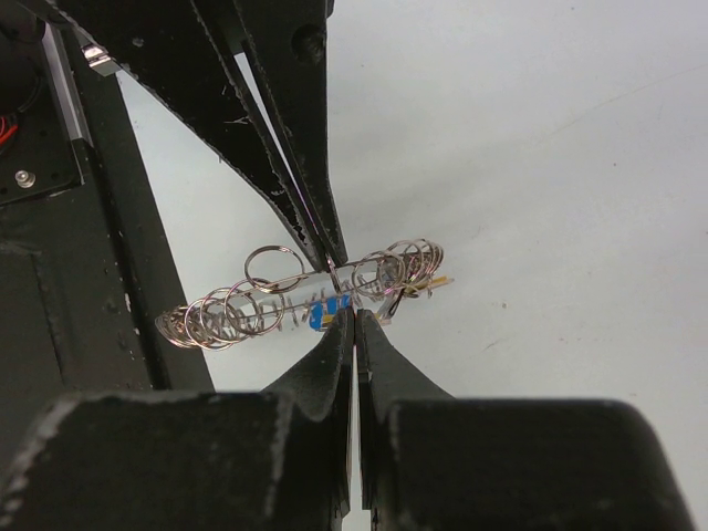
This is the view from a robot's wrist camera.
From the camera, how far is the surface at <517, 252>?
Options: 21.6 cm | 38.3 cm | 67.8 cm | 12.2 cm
38.3 cm
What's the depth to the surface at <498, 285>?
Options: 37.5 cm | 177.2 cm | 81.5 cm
37.5 cm
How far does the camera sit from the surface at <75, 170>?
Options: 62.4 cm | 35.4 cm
35.4 cm
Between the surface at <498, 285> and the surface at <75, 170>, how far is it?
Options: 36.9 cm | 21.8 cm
36.9 cm
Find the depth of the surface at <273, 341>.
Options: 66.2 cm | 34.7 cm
34.7 cm
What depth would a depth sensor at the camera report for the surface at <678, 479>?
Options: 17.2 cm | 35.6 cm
35.6 cm
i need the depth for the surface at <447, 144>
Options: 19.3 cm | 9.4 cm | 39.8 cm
39.8 cm
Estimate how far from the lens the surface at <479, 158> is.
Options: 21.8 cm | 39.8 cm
39.8 cm
